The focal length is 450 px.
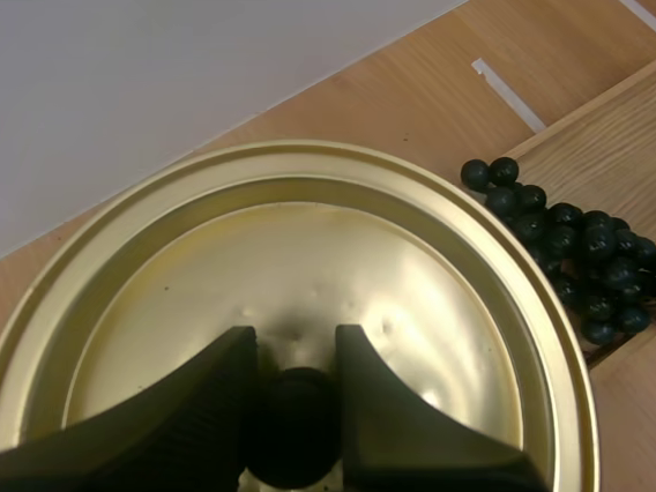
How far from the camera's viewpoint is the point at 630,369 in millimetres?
300

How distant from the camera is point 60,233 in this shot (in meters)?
0.35

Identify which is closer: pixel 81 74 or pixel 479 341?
pixel 479 341

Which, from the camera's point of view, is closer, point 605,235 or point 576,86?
point 605,235

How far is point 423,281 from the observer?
146mm

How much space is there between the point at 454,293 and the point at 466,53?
1.041 ft

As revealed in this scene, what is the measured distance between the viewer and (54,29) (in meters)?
0.31

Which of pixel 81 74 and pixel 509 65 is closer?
pixel 81 74

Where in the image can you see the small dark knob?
(288, 425)

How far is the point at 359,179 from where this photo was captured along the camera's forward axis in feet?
0.47

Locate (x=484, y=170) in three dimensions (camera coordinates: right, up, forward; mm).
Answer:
(109, 53, 306)

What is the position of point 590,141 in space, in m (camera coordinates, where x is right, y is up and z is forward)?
(0.211, 0.084, 0.347)

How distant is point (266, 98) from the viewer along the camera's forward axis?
1.228ft

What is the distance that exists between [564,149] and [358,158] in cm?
27.2

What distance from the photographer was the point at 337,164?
146 mm

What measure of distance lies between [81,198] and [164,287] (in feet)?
0.82

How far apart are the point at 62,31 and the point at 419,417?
0.36 meters

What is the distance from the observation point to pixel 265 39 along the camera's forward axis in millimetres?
347
